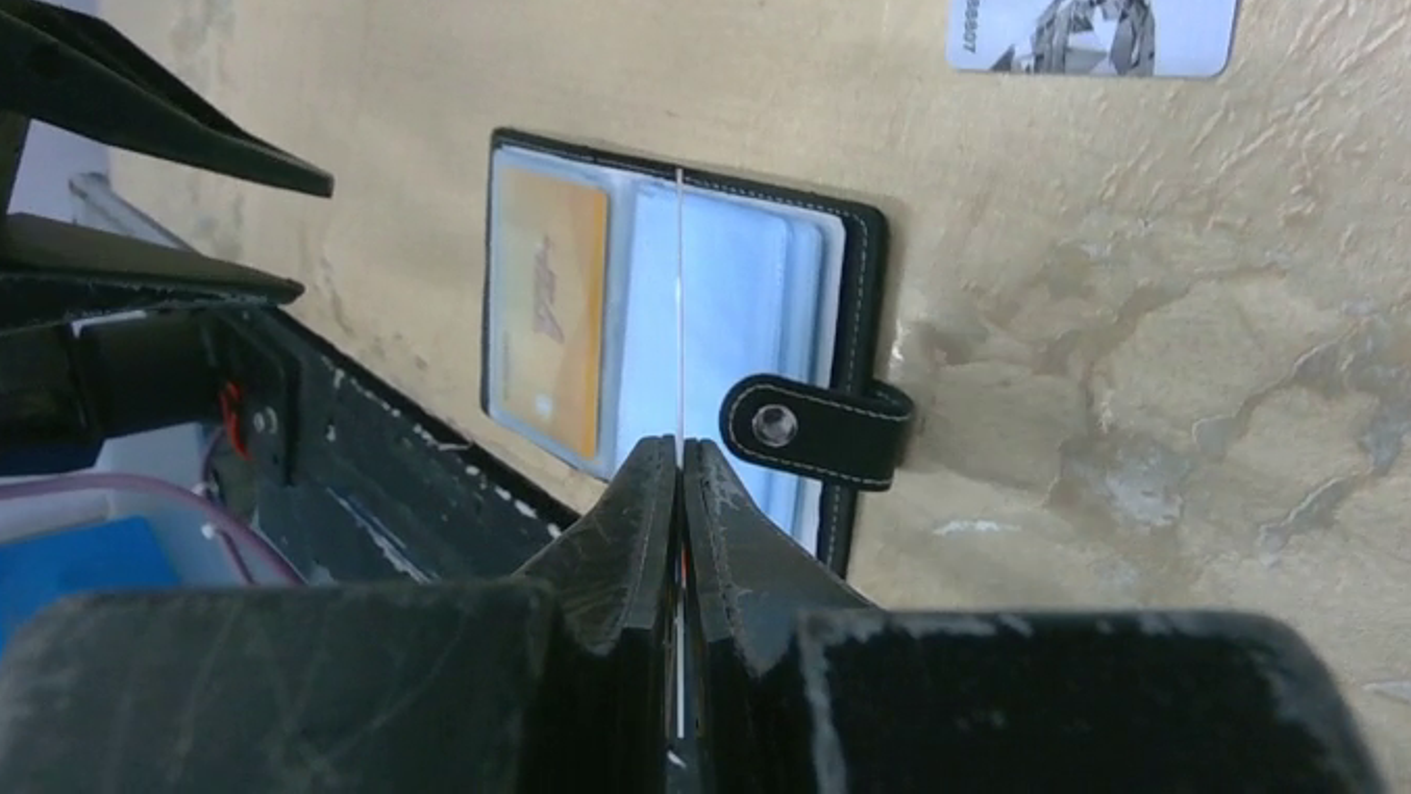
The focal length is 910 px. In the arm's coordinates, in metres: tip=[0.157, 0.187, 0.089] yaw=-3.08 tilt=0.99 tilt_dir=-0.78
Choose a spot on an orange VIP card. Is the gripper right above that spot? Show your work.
Orange VIP card: at (551, 232)
Going straight down, the gripper lands at: (939, 386)
Gap right in the picture ≈ -0.127 m
Gap up in the picture ≈ 0.031 m
Picture right, in the arm's axes = (cos(yaw), sin(yaw)) = (cos(-3.08), sin(-3.08)) = (-0.998, -0.062)
Picture up, in the arm's axes = (-sin(yaw), cos(yaw)) = (0.062, -0.998)
Move = gap right × picture right + gap up × picture up = -0.127 × (-0.998, -0.062) + 0.031 × (0.062, -0.998) = (0.129, -0.023) m
New position = tip + move = (0.157, 0.187) + (0.129, -0.023) = (0.286, 0.164) m
Distance to move = √(0.129² + (-0.023)²) = 0.131 m
Lined up (within 0.02 m)? 0.131 ≥ 0.02, so no
